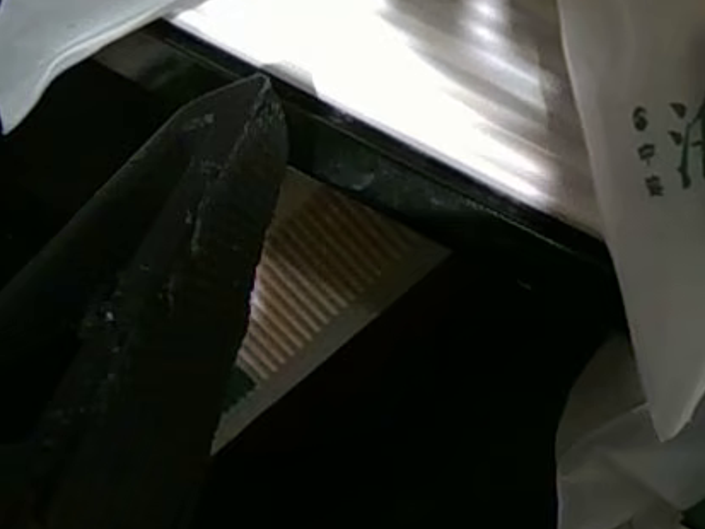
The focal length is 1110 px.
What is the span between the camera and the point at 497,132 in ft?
0.46

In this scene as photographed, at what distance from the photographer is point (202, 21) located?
0.15 m

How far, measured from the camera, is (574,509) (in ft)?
0.55

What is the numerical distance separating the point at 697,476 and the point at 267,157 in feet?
0.26

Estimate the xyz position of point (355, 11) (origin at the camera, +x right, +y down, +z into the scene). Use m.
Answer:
(0.001, -0.032, 0.141)

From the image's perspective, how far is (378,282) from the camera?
199 millimetres

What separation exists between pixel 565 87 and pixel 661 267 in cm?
3.6

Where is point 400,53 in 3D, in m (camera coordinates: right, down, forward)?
(0.006, -0.027, 0.141)

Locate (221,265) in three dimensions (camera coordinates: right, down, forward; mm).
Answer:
(-11, 0, 105)

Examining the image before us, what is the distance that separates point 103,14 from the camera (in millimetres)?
134

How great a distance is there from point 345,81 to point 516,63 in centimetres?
2.2

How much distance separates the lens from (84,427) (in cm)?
8.1

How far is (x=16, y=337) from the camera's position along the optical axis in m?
0.09

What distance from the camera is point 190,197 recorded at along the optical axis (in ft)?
0.33

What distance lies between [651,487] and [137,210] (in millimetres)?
91

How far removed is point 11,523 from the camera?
2.92 inches
